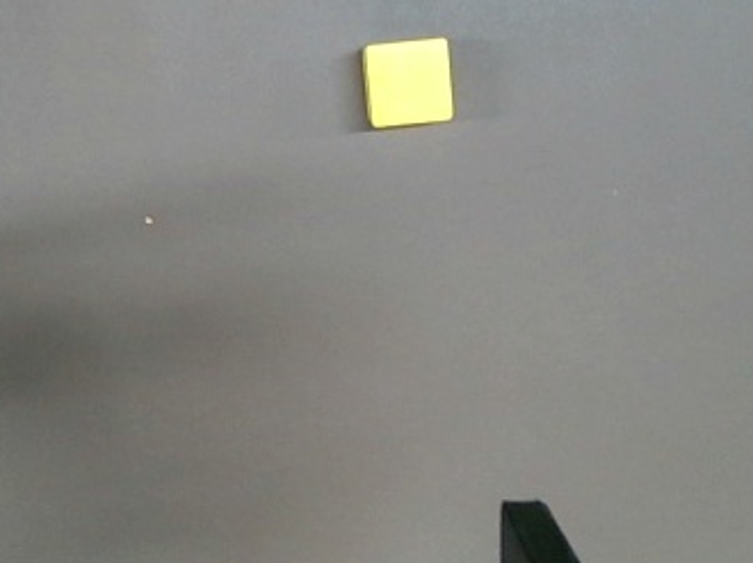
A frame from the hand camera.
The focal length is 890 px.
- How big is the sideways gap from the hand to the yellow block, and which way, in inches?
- 3.1 in to the right.
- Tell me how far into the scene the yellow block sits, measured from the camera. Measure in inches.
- It's roughly 20.8 in from the lens.
